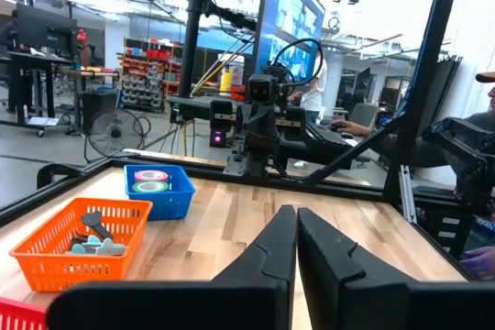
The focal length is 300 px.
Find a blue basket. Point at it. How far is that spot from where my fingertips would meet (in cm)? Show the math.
Where the fingertips would meet: pixel (296, 219), depth ≈ 11.0 cm
Blue basket: pixel (171, 202), depth ≈ 51.3 cm
Forward = object depth - fingertip depth = 51.3 - 11.0 = 40.3 cm
Right of the fingertips ≈ -17.9 cm
Down from the fingertips ≈ 4.0 cm
Straight-line distance = sqrt(forward^2 + right^2 + down^2) = sqrt(40.3^2 + (-17.9)^2 + 4.0^2) = 44.3 cm
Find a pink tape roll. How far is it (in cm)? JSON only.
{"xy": [151, 174], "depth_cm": 58.5}
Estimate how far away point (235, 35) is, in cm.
118.6
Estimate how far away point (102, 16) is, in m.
3.752
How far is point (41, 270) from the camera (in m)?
0.316
